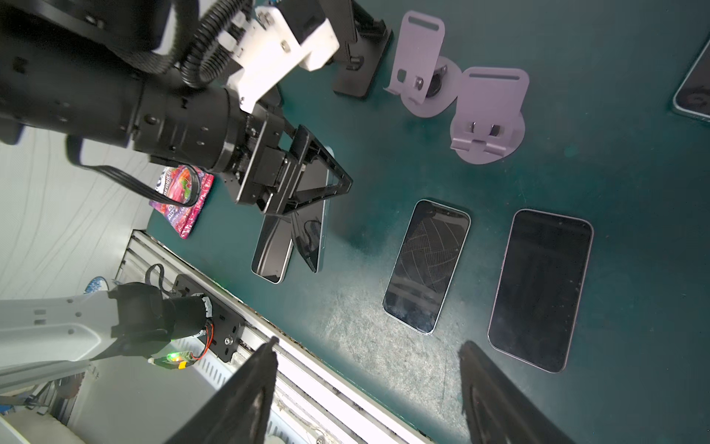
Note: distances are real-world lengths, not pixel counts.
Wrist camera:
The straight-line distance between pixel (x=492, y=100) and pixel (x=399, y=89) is 125mm.
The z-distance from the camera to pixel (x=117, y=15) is 108mm.
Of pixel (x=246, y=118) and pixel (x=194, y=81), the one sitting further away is pixel (x=246, y=118).
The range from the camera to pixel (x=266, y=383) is 88mm.
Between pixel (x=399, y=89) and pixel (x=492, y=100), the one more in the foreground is pixel (x=492, y=100).
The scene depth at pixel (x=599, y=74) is 278mm.
